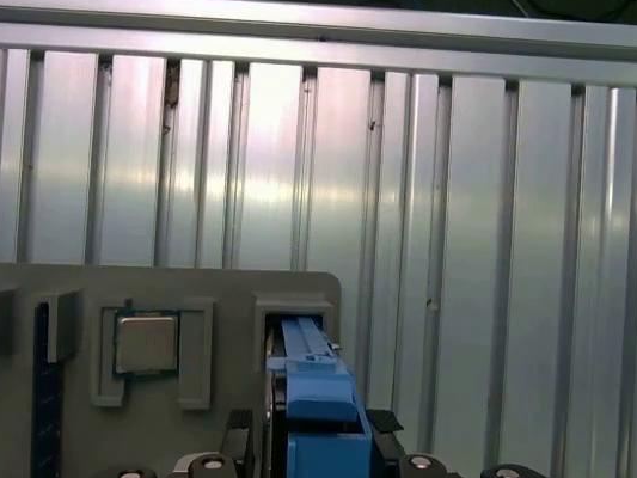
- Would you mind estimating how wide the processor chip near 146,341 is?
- Probably around 3.2 cm.
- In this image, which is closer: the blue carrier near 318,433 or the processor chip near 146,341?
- That's the blue carrier.
